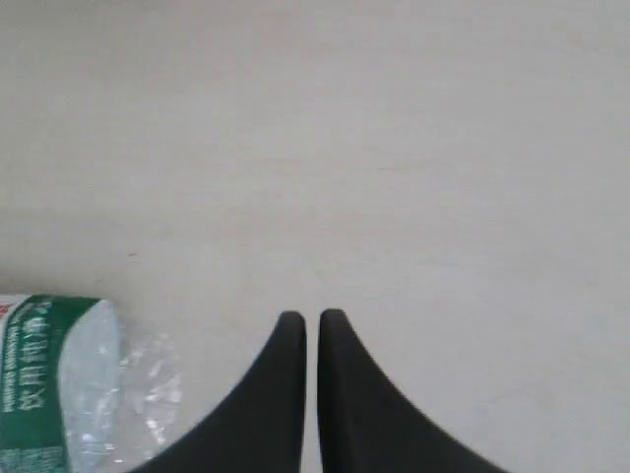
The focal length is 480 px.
> At what distance from the camera does the spot at pixel (x=245, y=23) appear?
~26.0 cm.
> Which is farther out, the spot at pixel (x=113, y=337) or the spot at pixel (x=618, y=375)?
The spot at pixel (x=113, y=337).
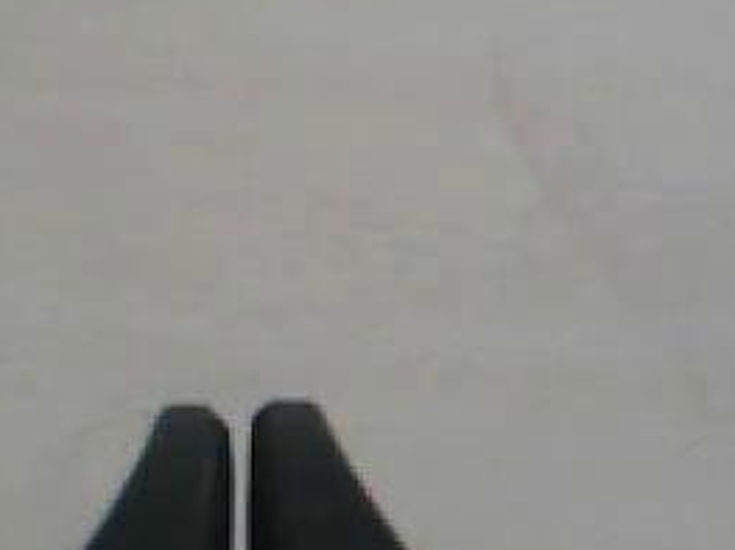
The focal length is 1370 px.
> At what distance from the camera does the spot at pixel (x=652, y=414) appear?
~38.4 cm.
> Which is farther out, the spot at pixel (x=504, y=138) or the spot at pixel (x=437, y=294)?
The spot at pixel (x=504, y=138).
